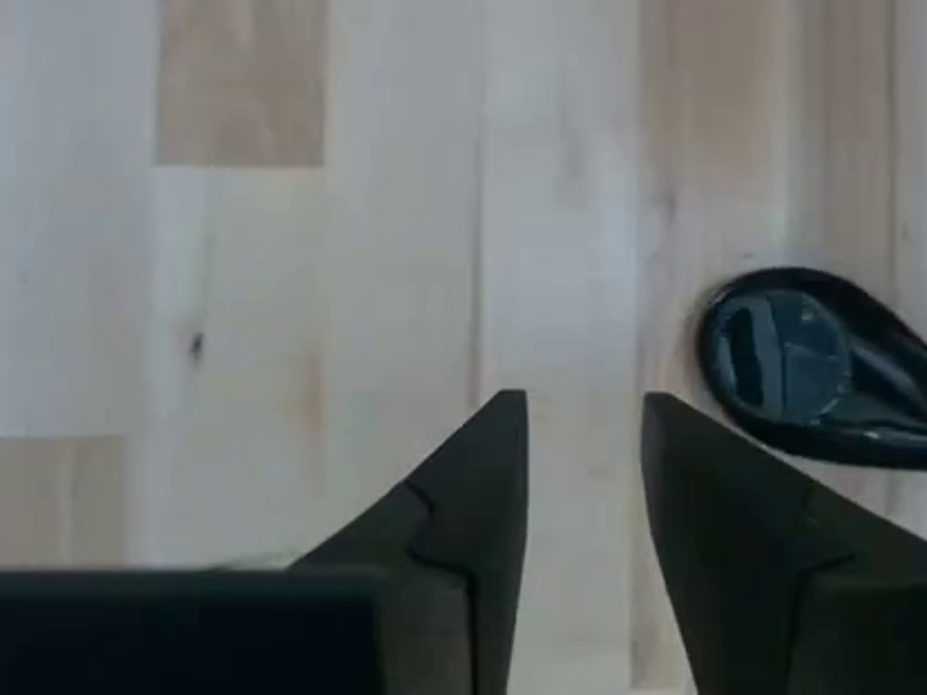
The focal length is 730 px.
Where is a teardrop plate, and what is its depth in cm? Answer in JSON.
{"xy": [852, 376], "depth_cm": 19.5}
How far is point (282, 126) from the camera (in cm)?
19.9
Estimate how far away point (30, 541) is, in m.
0.192
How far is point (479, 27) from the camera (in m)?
0.203
